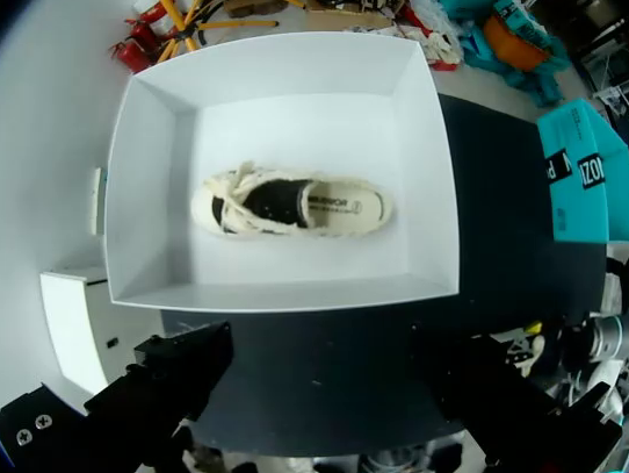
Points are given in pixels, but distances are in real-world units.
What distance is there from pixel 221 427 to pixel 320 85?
24.66 inches

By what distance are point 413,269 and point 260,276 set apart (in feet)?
0.710

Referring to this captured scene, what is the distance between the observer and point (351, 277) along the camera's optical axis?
343 mm

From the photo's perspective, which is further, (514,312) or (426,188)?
(514,312)

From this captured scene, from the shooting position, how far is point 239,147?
13.66 inches

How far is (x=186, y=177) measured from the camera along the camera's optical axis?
13.69 inches

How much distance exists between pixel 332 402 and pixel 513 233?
441mm

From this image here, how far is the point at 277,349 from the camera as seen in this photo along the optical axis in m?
0.343

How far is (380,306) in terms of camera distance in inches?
13.50

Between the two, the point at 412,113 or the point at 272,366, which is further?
the point at 272,366

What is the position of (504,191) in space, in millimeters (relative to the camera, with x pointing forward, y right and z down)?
(344, 345, -85)

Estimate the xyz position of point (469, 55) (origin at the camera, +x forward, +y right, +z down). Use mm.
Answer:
(1009, 984, -1174)

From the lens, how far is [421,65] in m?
0.214

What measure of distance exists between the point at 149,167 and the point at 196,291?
19.2 cm

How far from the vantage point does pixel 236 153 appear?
34.7 cm

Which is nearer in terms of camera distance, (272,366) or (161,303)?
(161,303)

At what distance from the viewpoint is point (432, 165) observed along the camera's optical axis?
0.241 m
